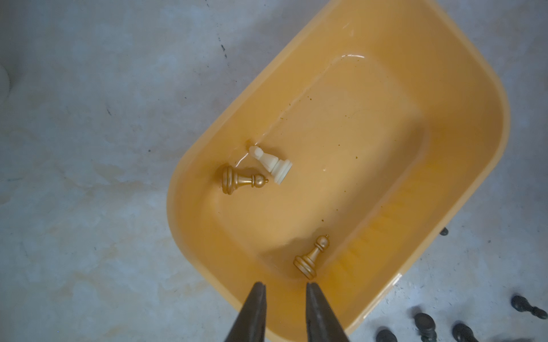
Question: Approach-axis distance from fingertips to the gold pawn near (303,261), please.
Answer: Counting only the direction the gripper points, the gold pawn near (303,261) is ahead of the jaw tips by 6.9 cm.

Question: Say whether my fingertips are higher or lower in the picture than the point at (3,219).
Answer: In the picture, the fingertips appear lower than the point at (3,219).

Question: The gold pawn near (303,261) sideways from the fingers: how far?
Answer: Lining my fingers up with the gold pawn near (303,261) takes a sideways move of 2.4 cm right.

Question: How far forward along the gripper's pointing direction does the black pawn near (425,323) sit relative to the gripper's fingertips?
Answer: In the gripper's forward direction, the gap from the tips to the black pawn near (425,323) measures 4.7 cm.

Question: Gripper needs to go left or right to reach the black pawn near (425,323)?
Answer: To center on the black pawn near (425,323), the arm must translate right.

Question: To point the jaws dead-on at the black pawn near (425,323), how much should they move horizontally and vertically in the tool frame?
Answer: The alignment correction needed for the black pawn near (425,323) in gripper coordinates is 14.8 cm right and 12.1 cm down.

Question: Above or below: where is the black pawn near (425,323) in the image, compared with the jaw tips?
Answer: The black pawn near (425,323) appears below the jaw tips in the image.

